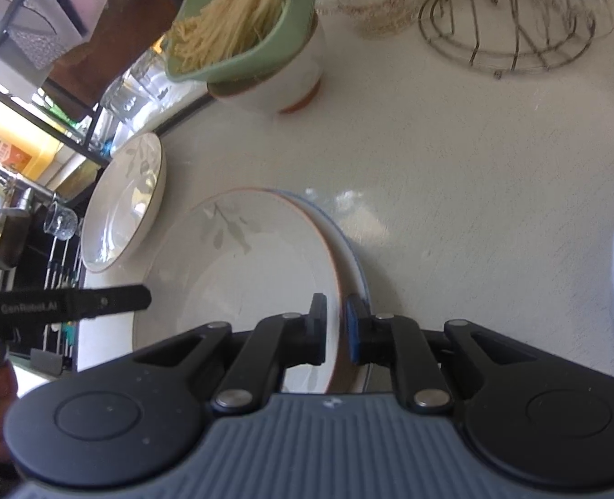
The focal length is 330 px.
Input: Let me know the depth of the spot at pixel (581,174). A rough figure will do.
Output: 152 millimetres.
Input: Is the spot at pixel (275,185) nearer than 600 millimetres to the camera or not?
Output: Yes.
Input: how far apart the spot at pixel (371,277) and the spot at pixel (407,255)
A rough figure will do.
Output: 27 millimetres.
